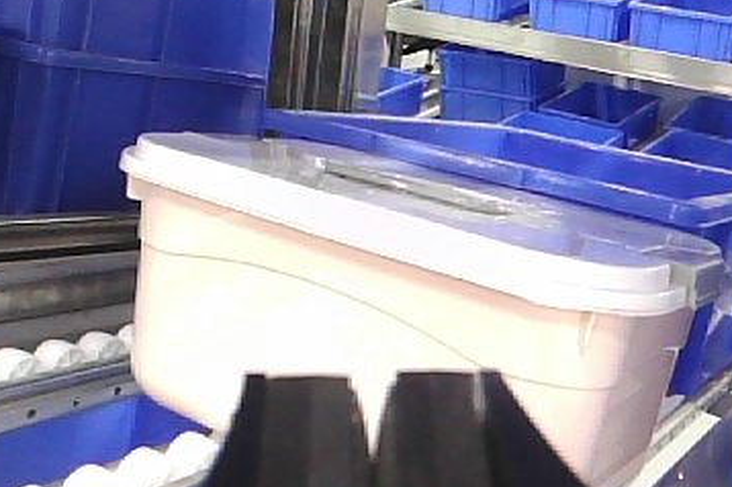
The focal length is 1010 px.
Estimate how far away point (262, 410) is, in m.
0.105
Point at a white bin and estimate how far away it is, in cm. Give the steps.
Location: (297, 258)
Edges: (141, 265), (675, 352)
Apparent size = sqrt((675 - 141)^2 + (352 - 265)^2) = 541 px
Real size: about 28.5 cm
Depth = focal length * real size / apparent size = 1010 * 28.5 / 541 = 53.2 cm
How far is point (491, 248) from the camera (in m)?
0.431
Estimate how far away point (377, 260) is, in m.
0.472
